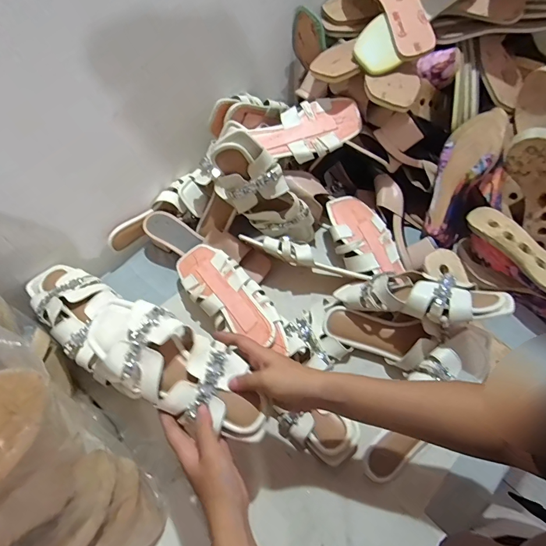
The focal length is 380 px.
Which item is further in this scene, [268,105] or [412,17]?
[268,105]

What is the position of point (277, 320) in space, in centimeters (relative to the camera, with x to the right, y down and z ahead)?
(0.7, 7.1, 57.5)

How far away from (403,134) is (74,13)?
1.610ft

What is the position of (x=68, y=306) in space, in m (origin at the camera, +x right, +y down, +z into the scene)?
(-0.306, 0.050, 0.575)

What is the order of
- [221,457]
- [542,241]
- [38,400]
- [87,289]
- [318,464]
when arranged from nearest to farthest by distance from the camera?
1. [38,400]
2. [221,457]
3. [318,464]
4. [87,289]
5. [542,241]

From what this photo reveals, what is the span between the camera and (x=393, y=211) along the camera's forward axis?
2.207 feet

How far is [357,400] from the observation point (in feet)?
1.32

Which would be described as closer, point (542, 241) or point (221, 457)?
point (221, 457)

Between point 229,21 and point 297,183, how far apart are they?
0.27 meters

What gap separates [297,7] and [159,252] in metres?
0.50

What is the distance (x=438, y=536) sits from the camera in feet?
1.54

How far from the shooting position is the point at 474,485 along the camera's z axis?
1.656 ft

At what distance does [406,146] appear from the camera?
645mm

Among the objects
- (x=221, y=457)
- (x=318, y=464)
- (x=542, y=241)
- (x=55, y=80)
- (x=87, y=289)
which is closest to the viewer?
(x=221, y=457)

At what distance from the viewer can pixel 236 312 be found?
1.926 ft

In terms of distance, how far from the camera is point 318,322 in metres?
0.62

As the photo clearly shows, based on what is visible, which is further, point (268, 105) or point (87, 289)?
point (268, 105)

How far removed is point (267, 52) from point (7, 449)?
685 millimetres

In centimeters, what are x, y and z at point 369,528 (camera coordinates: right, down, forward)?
(12.4, 32.7, 48.9)

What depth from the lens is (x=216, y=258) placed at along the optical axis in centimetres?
63.9

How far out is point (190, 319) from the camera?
66.4 centimetres

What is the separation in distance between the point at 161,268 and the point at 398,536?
552 millimetres

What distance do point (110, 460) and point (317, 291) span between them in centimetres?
40.4
